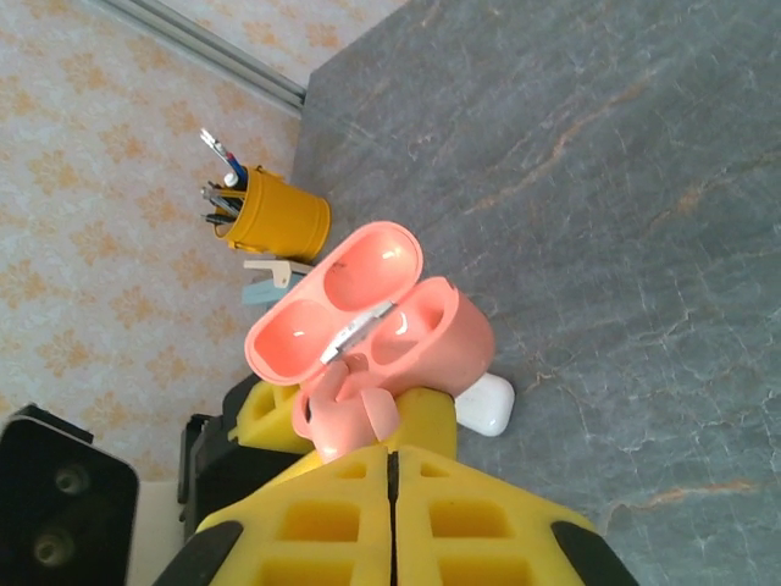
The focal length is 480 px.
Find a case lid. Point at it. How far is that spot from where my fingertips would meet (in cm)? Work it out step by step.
Where the fingertips would meet: pixel (397, 468), depth ≈ 9.3 cm
Case lid: pixel (372, 269), depth ≈ 13.4 cm
Forward = object depth - fingertip depth = 13.4 - 9.3 = 4.1 cm
Right of the fingertips ≈ -0.7 cm
Down from the fingertips ≈ -4.1 cm
Straight-line distance = √(forward² + right² + down²) = √(4.1² + (-0.7)² + (-4.1)²) = 5.8 cm
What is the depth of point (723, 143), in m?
0.292
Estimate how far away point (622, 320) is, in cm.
31.2
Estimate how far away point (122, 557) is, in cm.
12.7
